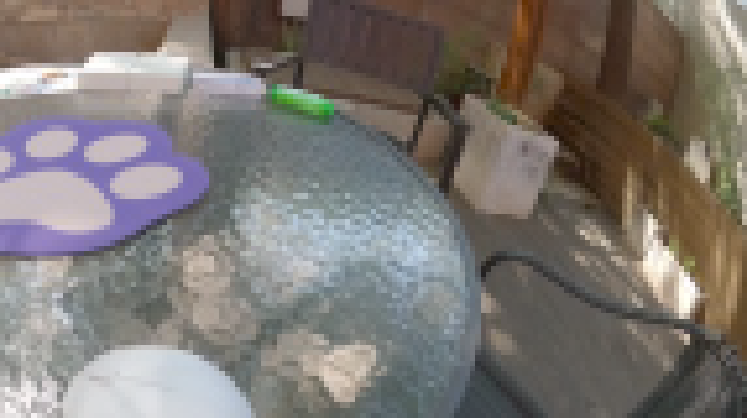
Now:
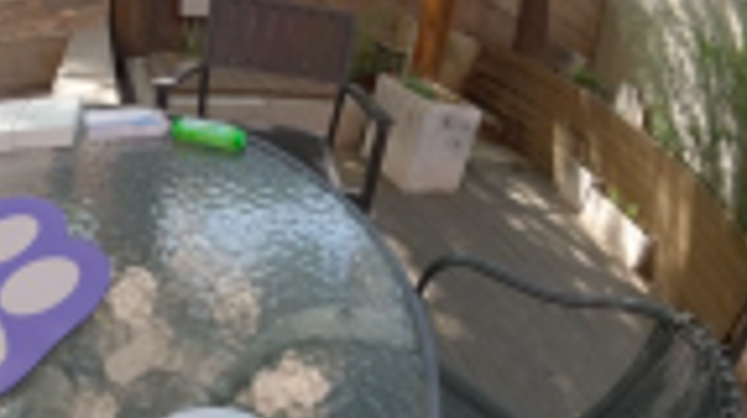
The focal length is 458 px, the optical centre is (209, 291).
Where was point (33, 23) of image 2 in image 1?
[136, 3]
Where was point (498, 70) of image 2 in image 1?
[580, 107]
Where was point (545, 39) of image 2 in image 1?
[626, 82]
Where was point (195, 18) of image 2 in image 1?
[294, 18]
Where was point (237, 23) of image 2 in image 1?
[334, 23]
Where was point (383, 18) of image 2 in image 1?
[475, 42]
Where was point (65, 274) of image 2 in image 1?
[169, 176]
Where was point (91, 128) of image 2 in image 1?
[198, 82]
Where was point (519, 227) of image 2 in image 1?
[583, 262]
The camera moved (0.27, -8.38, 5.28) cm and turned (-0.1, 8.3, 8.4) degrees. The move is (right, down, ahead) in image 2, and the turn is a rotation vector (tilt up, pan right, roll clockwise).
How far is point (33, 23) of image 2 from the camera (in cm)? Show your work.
Match in image 1: (136, 3)
Lens distortion: too large to triangulate
Depth ≈ 256.3 cm
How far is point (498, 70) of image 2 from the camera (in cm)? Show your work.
Match in image 1: (580, 107)
Lens distortion: too large to triangulate
Depth ≈ 313.5 cm
